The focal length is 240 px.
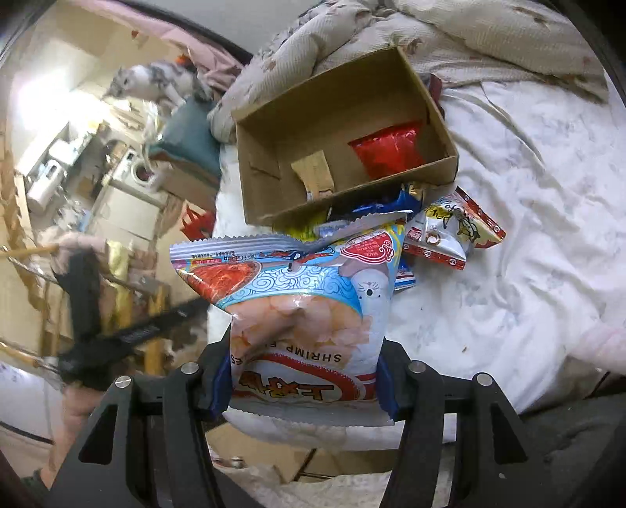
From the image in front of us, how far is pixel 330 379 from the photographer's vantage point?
0.286 ft

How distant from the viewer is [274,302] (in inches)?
3.46

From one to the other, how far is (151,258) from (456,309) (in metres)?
2.55

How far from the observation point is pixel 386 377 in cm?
7.6

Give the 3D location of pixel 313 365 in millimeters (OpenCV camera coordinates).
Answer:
(4, 41, 86)

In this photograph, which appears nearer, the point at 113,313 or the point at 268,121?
the point at 268,121

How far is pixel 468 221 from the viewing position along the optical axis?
19.4 centimetres

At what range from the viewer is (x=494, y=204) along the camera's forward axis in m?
0.21

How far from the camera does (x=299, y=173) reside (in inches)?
14.63

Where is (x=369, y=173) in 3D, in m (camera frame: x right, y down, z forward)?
(0.089, -0.117, 0.302)

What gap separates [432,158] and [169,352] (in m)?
1.75

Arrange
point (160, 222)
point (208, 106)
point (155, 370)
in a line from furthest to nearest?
point (160, 222)
point (155, 370)
point (208, 106)

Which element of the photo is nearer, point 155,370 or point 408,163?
point 408,163

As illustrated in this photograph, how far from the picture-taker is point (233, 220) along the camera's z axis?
525 mm

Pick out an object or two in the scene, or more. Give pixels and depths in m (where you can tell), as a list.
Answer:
- beige quilt [469,35]
- shrimp chips bag [301,308]: 0.085 m
- tan packet [315,176]: 0.360 m
- red bag [389,150]: 0.266 m

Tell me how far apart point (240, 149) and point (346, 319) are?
1.117ft

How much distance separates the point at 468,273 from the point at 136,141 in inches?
135.27

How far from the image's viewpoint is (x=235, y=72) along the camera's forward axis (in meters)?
0.90
